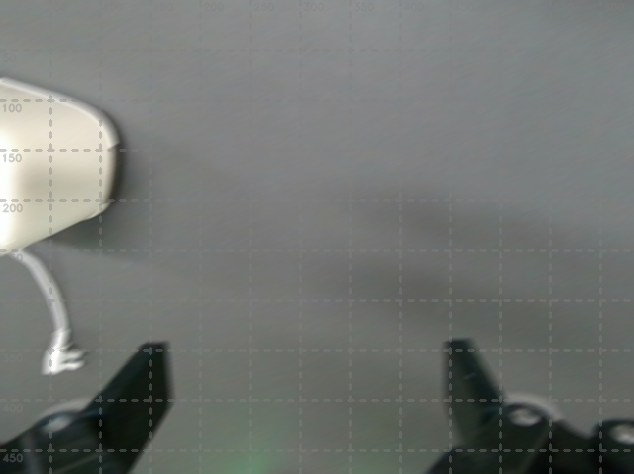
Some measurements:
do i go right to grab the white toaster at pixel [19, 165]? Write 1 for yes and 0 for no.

0

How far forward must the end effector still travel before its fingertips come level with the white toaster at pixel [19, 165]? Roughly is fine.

25 cm

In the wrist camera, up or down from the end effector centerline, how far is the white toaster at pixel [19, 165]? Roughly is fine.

Up 6 cm

